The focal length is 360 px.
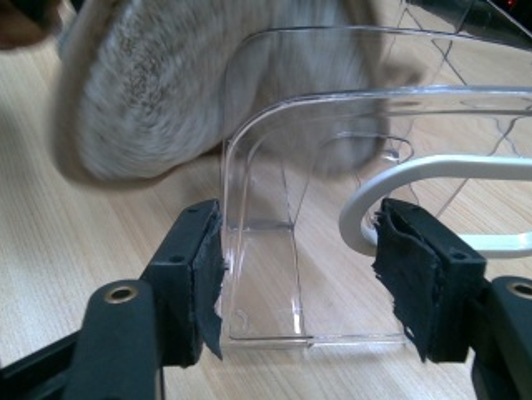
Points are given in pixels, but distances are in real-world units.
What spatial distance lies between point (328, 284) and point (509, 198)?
0.581 ft

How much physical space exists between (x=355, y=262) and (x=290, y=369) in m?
0.08

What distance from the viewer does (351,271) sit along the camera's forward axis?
21.9 cm

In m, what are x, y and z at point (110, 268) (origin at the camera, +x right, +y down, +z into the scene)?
(-0.086, 0.038, 0.200)

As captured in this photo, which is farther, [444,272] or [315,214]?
[315,214]

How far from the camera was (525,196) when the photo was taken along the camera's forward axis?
0.29 meters

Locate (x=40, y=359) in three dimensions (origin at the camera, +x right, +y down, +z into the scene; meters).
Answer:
(-0.041, 0.029, 0.065)

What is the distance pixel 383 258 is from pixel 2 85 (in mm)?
330

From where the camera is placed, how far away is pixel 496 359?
0.215 feet

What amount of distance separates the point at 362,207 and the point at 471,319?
0.128 ft

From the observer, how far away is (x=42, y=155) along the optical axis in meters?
0.25

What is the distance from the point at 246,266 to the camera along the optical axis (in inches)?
8.37

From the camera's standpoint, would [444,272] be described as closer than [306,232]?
Yes

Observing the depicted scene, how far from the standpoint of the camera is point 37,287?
188mm

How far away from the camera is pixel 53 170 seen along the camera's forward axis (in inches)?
9.50

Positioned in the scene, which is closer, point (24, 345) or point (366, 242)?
point (366, 242)

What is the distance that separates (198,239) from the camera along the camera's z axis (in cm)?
8.5
